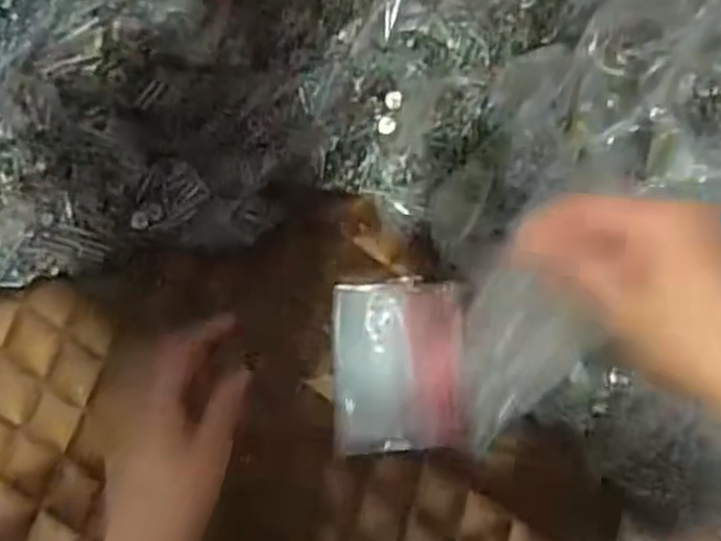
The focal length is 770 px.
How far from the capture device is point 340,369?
0.642 metres

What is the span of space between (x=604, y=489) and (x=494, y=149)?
291mm

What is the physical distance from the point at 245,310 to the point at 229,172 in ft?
0.399

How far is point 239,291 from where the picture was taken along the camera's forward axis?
68.6 centimetres

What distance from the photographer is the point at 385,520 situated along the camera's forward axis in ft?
2.034

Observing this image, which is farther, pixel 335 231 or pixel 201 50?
pixel 335 231

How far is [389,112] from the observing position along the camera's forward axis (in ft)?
2.179

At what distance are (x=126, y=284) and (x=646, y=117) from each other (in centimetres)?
45.0

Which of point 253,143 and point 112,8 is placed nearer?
point 112,8

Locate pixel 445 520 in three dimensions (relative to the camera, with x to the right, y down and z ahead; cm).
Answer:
(6.8, 20.1, 61.9)

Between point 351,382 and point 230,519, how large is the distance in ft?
0.483

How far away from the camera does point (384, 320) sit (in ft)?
2.142

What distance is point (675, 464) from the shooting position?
0.612m

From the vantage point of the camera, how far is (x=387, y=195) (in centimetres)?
67.8

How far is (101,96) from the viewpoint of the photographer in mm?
611

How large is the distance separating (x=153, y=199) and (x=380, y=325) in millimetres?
219

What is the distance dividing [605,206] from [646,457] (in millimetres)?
345

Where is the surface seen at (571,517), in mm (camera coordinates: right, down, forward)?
(168, 197, 613)

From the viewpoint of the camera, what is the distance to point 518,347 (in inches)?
17.41

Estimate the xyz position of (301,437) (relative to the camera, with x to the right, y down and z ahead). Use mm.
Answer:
(-50, 141, 654)
